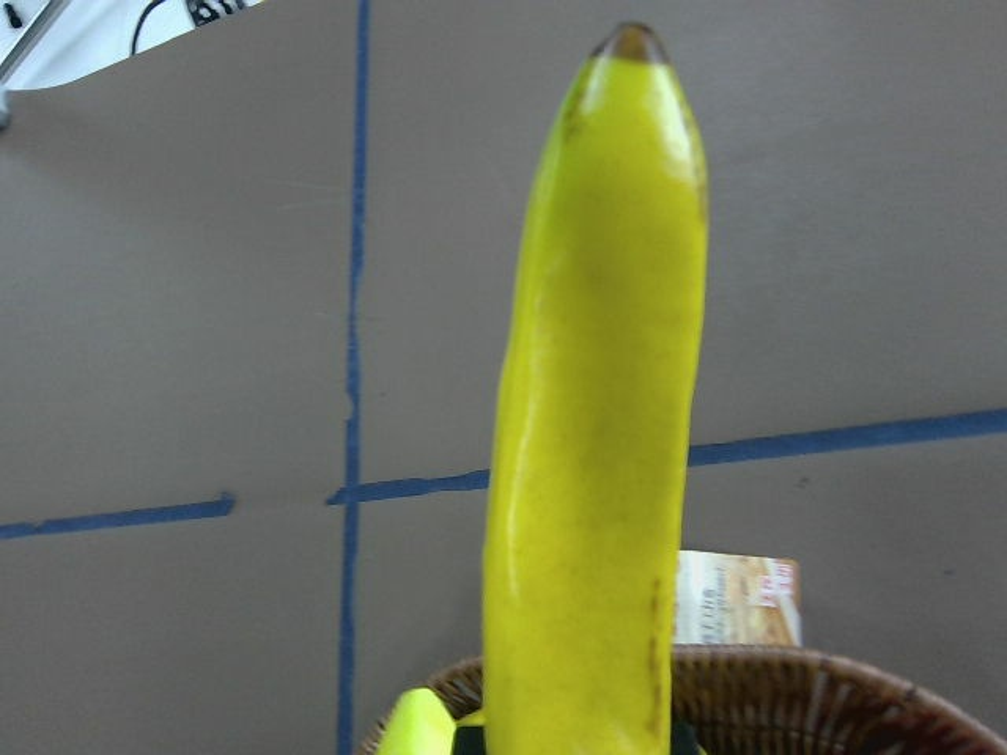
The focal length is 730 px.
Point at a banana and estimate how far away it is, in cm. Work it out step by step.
Location: (606, 321)
Endpoints: (501, 384), (691, 399)
Size in pixels = sqrt((691 - 501)^2 + (399 - 384)^2) = 191 px
Actual size: about 3.0 cm
Distance from the camera = focal length * actual size / size in pixels = 730 * 3.0 / 191 = 11.5 cm
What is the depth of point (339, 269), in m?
0.473
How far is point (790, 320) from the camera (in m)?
0.354
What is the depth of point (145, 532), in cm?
47.6
